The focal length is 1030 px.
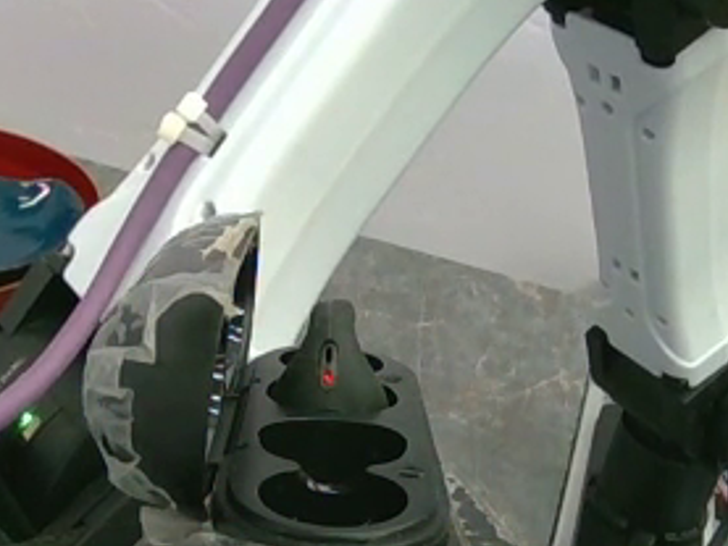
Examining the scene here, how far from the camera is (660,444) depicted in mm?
527

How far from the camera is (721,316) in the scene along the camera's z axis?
0.463 meters

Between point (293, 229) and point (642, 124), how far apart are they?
0.159 meters

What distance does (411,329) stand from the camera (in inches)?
29.27

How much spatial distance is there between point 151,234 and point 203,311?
0.573 feet

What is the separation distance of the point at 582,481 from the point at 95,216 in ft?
1.326

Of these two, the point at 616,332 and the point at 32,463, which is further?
the point at 616,332

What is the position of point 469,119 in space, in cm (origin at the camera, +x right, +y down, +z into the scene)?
(8.3, -12.1, 83.4)

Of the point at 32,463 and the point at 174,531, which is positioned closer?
the point at 174,531

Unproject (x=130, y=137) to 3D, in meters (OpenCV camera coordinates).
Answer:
(-0.211, -0.121, 0.937)

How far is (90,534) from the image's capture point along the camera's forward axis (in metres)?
0.266

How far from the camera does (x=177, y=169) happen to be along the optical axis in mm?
286

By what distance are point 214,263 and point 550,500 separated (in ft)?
1.693

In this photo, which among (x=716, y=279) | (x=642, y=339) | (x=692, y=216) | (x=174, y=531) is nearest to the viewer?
(x=174, y=531)

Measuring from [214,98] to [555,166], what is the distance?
575 mm

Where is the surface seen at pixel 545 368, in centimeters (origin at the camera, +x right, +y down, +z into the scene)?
(12.7, 6.8, 72.4)

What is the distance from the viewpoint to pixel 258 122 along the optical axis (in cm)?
27.9

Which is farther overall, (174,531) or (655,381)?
(655,381)

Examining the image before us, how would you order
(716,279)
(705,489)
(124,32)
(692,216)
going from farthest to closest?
(124,32) > (705,489) > (716,279) > (692,216)

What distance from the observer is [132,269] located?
28.0 centimetres

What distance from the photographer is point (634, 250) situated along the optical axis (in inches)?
17.11

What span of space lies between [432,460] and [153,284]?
0.039 meters

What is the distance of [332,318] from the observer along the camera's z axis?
14.1 cm
